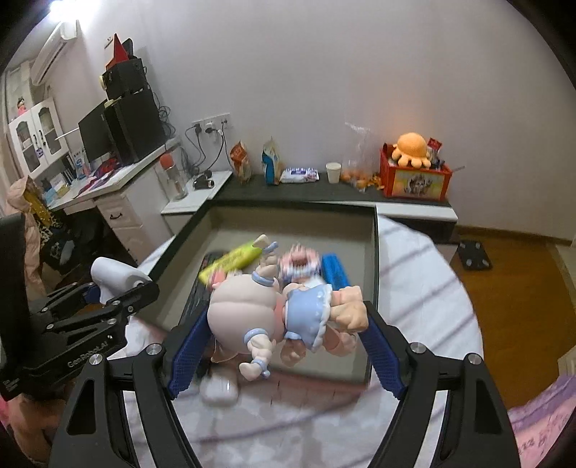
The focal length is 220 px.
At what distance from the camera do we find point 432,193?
2.778 ft

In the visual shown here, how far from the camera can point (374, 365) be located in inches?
3.25

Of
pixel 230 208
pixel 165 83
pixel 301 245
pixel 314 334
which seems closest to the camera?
pixel 314 334

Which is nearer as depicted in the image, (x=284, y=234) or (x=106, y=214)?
(x=284, y=234)

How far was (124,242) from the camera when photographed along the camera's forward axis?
3.484 ft

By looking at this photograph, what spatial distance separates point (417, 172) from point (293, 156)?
63.9 cm

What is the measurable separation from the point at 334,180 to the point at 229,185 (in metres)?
0.568

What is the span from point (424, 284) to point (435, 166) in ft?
2.837

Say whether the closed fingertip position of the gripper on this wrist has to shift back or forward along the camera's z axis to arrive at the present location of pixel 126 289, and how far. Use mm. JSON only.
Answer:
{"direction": "forward", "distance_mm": 21}

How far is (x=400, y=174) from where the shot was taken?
2.742ft

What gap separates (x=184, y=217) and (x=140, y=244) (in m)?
0.312

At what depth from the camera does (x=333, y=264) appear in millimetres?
282

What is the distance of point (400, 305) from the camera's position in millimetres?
238

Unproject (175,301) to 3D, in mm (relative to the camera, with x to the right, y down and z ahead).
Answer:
(-159, 80, 290)

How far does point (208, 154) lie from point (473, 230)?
1.830m

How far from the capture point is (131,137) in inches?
32.28

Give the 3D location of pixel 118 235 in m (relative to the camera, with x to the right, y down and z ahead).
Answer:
(-0.952, -0.064, 1.023)

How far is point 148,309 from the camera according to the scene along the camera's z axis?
25.6 centimetres

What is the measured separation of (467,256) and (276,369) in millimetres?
1466

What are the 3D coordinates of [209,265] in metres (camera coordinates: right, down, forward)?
(-0.108, 0.027, 0.309)

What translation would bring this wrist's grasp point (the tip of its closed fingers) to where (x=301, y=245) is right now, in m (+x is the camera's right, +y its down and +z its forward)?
(0.026, -0.039, 0.204)

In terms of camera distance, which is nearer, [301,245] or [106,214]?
[301,245]

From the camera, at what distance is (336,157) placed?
3.515 feet

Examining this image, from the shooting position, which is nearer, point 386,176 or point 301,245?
point 301,245

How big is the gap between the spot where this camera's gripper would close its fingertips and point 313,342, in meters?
0.040

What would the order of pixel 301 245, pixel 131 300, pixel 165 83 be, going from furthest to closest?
pixel 165 83
pixel 301 245
pixel 131 300

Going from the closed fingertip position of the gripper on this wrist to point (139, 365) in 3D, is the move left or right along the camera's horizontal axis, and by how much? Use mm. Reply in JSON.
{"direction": "left", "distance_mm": 54}
